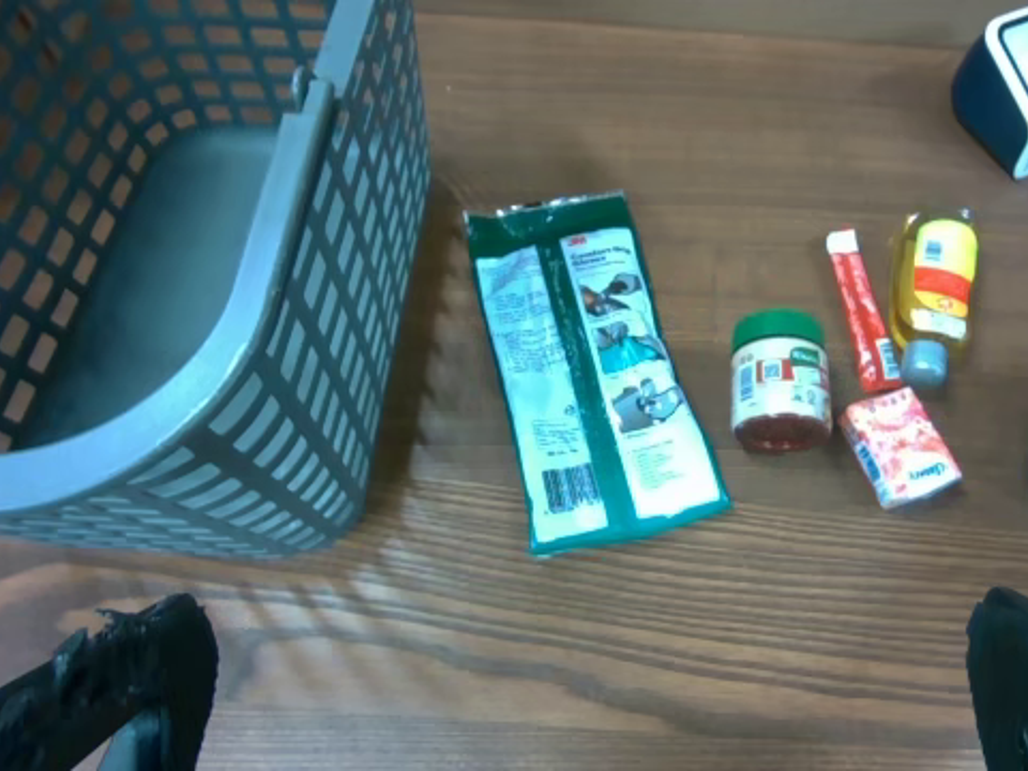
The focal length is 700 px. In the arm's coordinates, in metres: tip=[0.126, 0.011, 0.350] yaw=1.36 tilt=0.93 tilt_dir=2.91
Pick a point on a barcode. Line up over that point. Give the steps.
Barcode: pixel (570, 482)
Spot straight below the gripper: (588, 717)
Offset right in the image ~ -0.016 m
Offset up in the image ~ 0.145 m
Image right, in the arm's axes = (cos(yaw), sin(yaw)) = (cos(1.36), sin(1.36)) = (0.209, 0.978)
Image up, in the arm's axes = (-sin(yaw), cos(yaw)) = (-0.978, 0.209)
Move = offset right * image right + offset up * image up = -0.016 * (0.209, 0.978) + 0.145 * (-0.978, 0.209) = (-0.145, 0.015) m
New position = tip + move = (0.126, 0.011) + (-0.145, 0.015) = (-0.019, 0.026) m
Length of the move = sqrt((-0.145)**2 + 0.015**2) = 0.146 m
Lined up to begin with (within 0.02 m)? 0.146 >= 0.02, so no
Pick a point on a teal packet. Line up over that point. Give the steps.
Teal packet: pixel (613, 448)
Spot straight below the gripper: (588, 717)
Offset right in the image ~ 0.014 m
Offset up in the image ~ 0.171 m
Image right, in the arm's axes = (cos(yaw), sin(yaw)) = (cos(1.36), sin(1.36)) = (0.209, 0.978)
Image up, in the arm's axes = (-sin(yaw), cos(yaw)) = (-0.978, 0.209)
Move = offset right * image right + offset up * image up = 0.014 * (0.209, 0.978) + 0.171 * (-0.978, 0.209) = (-0.164, 0.049) m
New position = tip + move = (0.126, 0.011) + (-0.164, 0.049) = (-0.038, 0.060) m
Length of the move = sqrt((-0.164)**2 + 0.049**2) = 0.171 m
Lined up to begin with (within 0.02 m)? 0.171 >= 0.02, so no
